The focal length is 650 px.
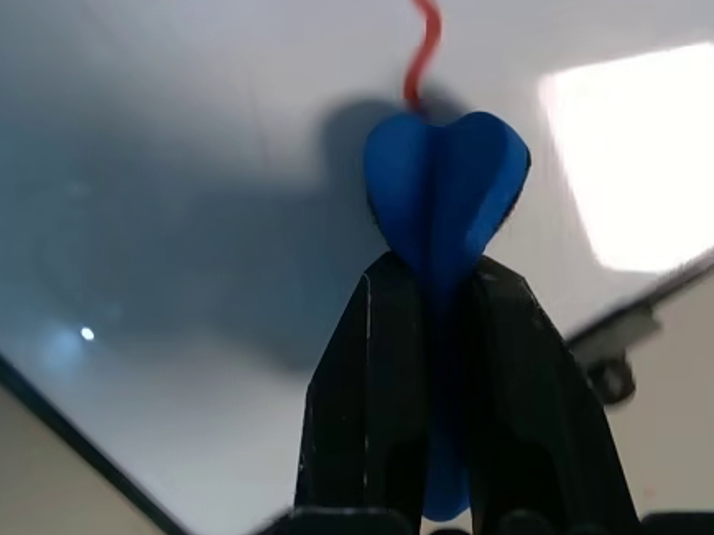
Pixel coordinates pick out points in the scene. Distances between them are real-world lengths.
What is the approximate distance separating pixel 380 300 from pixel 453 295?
0.050 ft

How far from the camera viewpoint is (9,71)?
0.393 feet

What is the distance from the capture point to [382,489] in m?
0.073

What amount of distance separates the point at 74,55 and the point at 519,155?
0.084m

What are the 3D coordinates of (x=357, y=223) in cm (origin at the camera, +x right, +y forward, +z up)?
(0.0, 14.2, 1.0)

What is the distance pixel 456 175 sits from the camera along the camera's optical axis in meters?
0.115

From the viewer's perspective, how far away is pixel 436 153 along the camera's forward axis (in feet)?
0.392

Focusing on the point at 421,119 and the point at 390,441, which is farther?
the point at 421,119

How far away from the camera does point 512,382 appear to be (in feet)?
0.278

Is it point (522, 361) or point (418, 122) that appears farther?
point (418, 122)

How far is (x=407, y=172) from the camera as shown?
120 millimetres

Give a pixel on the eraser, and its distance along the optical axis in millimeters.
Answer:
(443, 188), 116 millimeters

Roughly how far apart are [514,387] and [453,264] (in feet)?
0.101

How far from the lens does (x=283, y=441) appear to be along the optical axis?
0.501ft

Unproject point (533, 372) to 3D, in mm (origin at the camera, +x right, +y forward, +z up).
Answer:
(24, 87, -14)

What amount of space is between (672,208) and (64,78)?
141 millimetres

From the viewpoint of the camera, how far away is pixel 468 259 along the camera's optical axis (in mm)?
110

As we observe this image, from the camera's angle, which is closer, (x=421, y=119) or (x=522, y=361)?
(x=522, y=361)
